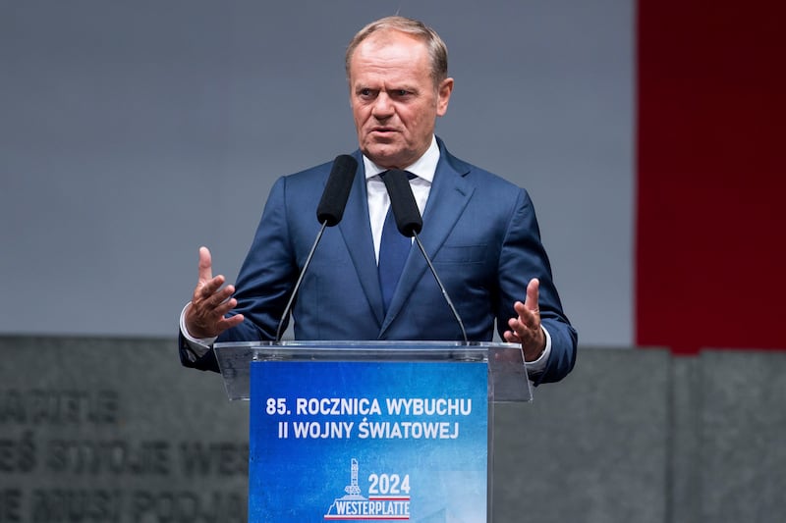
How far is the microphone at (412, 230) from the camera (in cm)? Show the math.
Edge pixels: (398, 169), (463, 340)
Actual span across the view ≈ 27.5 cm
Span in pixels = √((463 - 398)² + (340 - 169)²) = 183 px
Focal length ≈ 5030 px
Distance from the camera = focal length × actual span / span in pixels = 5030 × 27.5 / 183 = 755.9 cm
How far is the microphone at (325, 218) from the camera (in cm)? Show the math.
Edge pixels: (342, 155), (278, 341)
Actual span across the view ≈ 29.7 cm
Span in pixels = √((342 - 278)² + (341 - 155)²) = 197 px
Distance from the camera = focal length × actual span / span in pixels = 5030 × 29.7 / 197 = 758.3 cm
